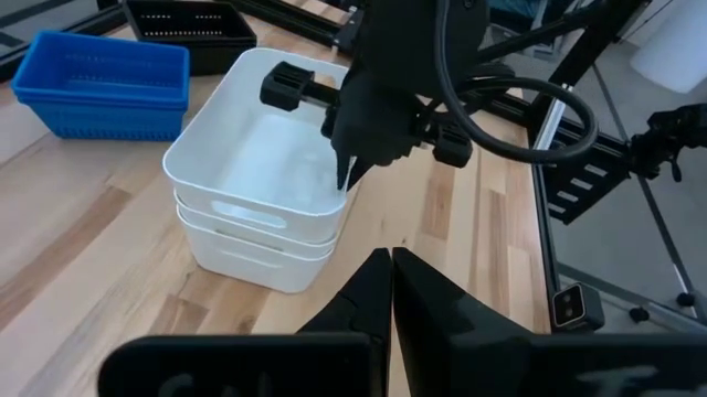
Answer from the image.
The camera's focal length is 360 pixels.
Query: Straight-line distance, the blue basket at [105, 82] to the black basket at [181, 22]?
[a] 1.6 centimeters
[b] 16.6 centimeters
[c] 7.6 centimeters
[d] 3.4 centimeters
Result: [b] 16.6 centimeters
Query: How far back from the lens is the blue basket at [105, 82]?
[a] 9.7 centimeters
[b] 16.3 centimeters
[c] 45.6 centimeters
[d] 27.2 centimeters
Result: [c] 45.6 centimeters
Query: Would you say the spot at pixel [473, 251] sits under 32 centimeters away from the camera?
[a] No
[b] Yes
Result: [a] No
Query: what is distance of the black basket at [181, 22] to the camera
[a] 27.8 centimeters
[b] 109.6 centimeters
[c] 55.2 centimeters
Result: [c] 55.2 centimeters
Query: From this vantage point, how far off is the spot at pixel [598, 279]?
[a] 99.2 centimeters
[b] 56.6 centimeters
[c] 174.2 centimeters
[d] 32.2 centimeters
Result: [c] 174.2 centimeters
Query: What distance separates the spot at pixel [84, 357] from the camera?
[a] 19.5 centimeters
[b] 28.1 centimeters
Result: [b] 28.1 centimeters
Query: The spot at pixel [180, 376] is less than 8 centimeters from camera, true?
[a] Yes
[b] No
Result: [a] Yes
